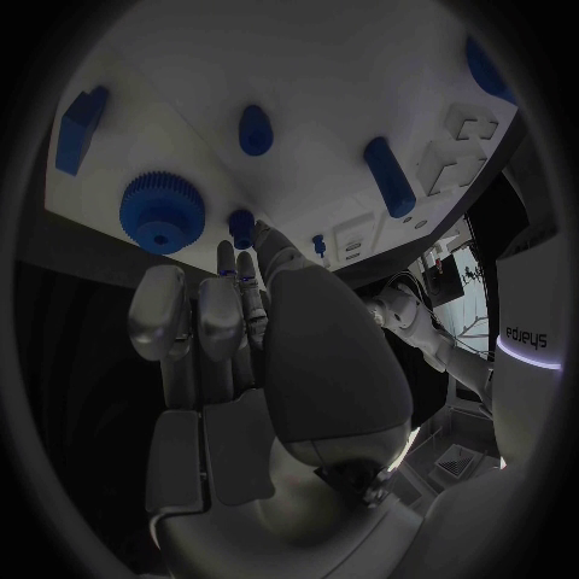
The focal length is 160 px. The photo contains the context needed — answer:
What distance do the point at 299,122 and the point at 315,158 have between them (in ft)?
0.075

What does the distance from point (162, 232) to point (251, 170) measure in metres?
0.065

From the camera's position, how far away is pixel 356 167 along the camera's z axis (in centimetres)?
8.9

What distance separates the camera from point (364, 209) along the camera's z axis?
160 mm

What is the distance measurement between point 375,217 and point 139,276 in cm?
30.8

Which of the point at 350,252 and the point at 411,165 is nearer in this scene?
the point at 411,165

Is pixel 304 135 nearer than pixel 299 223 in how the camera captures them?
Yes

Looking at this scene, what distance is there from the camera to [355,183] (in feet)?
0.337

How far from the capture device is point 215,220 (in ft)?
0.408

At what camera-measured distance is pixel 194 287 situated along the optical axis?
0.237 metres

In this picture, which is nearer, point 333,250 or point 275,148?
point 275,148

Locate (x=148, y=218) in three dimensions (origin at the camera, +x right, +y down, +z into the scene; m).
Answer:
(-0.082, -0.034, 0.073)

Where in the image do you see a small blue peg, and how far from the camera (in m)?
(241,224), 0.121 m

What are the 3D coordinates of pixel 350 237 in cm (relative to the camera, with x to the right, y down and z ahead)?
(8.4, -5.4, 19.5)

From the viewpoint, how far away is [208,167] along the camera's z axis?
0.265 ft

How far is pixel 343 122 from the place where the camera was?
62mm

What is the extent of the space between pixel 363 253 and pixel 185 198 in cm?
27.6

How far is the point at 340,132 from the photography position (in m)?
0.067
